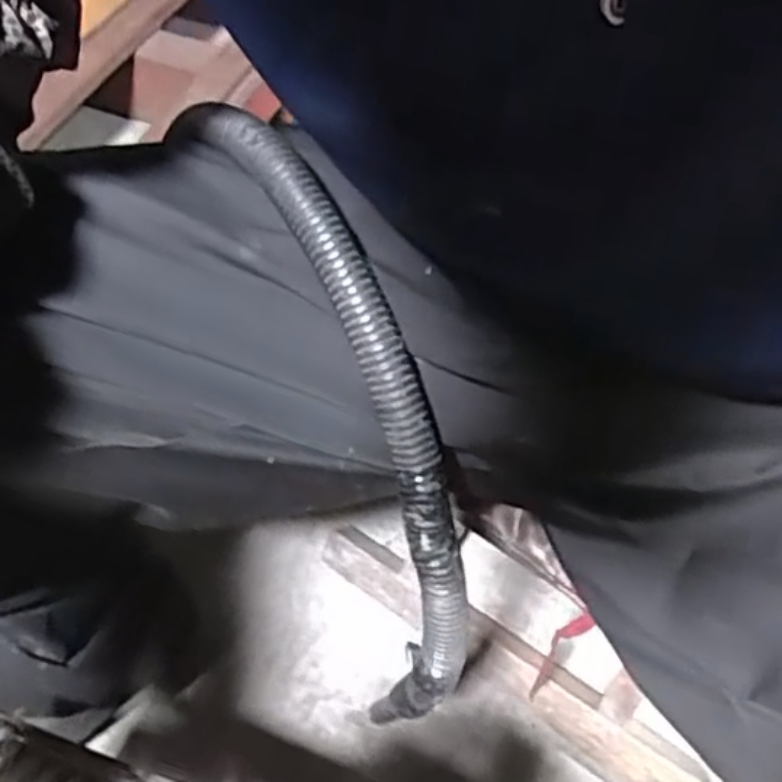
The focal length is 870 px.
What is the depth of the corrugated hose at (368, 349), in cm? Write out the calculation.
Endpoints: (219, 103), (436, 707)
Physical span ≈ 30.4 cm
Apparent span = √((436 - 219)² + (707 - 103)²) = 642 px
Distance from the camera = focal length · physical span / apparent span = 870 · 30.4 / 642 = 41.2 cm
